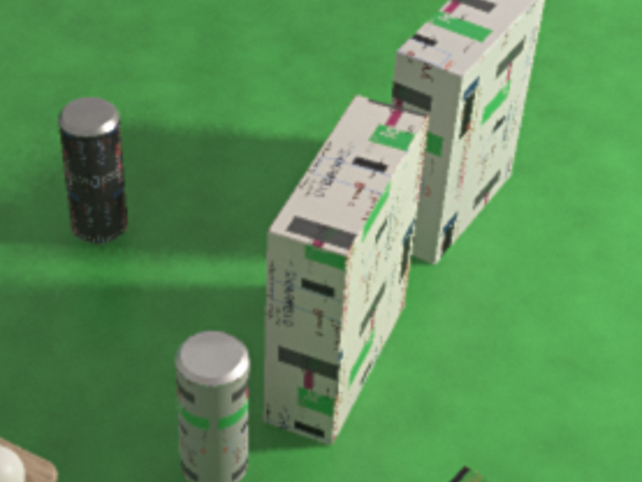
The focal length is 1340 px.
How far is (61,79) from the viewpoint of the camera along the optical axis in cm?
141.2

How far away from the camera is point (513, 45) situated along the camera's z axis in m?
1.167

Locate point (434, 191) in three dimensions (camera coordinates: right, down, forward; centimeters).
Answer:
(9.8, -4.3, 117.7)

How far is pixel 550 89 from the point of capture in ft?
4.697

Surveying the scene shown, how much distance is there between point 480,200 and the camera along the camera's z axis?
50.16 inches

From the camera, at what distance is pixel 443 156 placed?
1148 mm

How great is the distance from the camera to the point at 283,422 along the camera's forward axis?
3.538 feet

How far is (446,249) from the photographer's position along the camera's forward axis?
124.1cm

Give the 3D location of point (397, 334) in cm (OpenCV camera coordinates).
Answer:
(6.6, 8.2, 116.7)

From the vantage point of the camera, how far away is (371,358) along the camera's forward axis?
1.123 meters

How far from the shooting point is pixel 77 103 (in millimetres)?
1167

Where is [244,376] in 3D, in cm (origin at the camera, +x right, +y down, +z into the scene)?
(-5.5, 9.8, 96.1)
